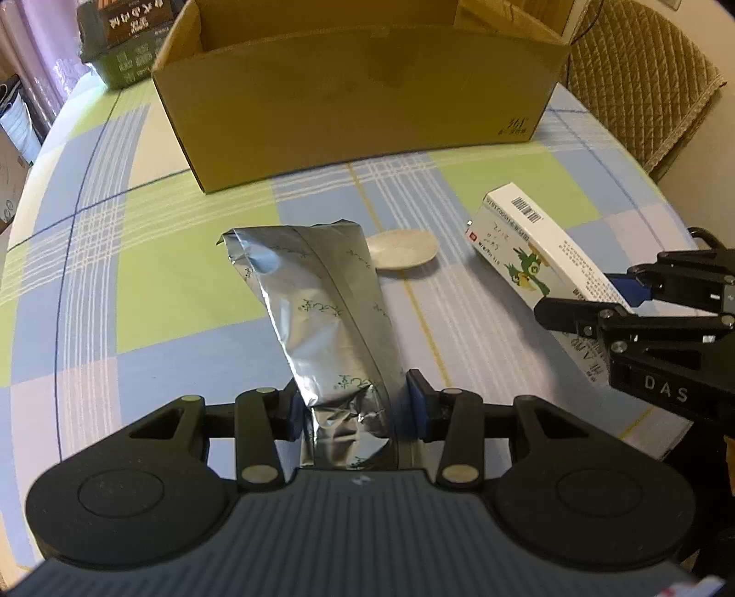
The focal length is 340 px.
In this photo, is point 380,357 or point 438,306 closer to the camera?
point 380,357

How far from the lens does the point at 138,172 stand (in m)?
0.285

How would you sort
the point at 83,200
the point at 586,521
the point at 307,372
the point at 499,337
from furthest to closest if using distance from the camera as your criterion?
1. the point at 83,200
2. the point at 499,337
3. the point at 307,372
4. the point at 586,521

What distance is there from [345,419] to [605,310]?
12.8 centimetres

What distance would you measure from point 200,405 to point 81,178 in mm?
381

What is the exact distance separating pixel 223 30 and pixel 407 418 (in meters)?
0.429

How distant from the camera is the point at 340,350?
11.1 centimetres

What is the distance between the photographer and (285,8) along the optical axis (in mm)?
289

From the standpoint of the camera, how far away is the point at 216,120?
20.7 cm

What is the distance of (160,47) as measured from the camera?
0.337 metres

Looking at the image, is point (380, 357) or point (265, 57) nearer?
point (380, 357)

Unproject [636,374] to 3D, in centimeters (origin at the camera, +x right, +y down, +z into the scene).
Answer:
(11.1, 3.3, 10.2)

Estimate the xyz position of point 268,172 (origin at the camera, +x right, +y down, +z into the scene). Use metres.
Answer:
(-0.078, -0.102, 0.272)

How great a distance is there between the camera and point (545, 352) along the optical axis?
21.4 centimetres

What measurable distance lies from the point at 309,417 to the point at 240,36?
1.375 feet

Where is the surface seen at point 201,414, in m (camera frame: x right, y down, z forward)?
(-0.044, 0.034, 0.084)

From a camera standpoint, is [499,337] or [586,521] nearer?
[586,521]

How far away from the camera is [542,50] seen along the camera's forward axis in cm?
20.4

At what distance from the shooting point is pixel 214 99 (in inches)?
7.51

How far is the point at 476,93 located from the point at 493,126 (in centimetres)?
5.2

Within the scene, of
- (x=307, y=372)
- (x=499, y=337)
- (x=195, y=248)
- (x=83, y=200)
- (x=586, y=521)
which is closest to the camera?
(x=586, y=521)

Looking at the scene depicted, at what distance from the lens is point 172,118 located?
0.626ft

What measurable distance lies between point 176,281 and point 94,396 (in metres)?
0.112
